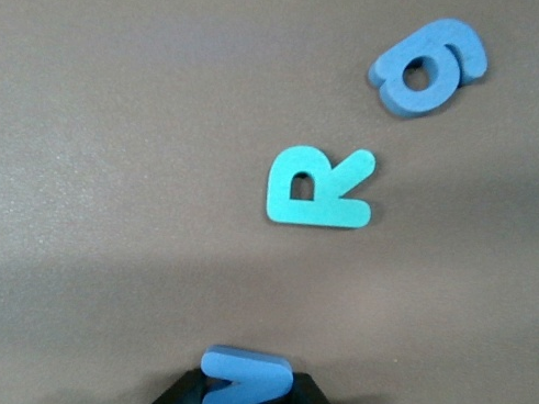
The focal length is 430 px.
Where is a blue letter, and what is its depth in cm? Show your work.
Pixel: (448, 47)
Opposite edges: (381, 99), (478, 35)
Span in the image = sqrt((478 - 381)**2 + (99 - 35)**2) = 116 px
Real span ~ 3.5 cm
Distance = focal length * real span / span in the image = 430 * 3.5 / 116 = 13.0 cm
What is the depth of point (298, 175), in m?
0.142
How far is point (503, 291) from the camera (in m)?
0.145
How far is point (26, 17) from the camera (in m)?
0.140
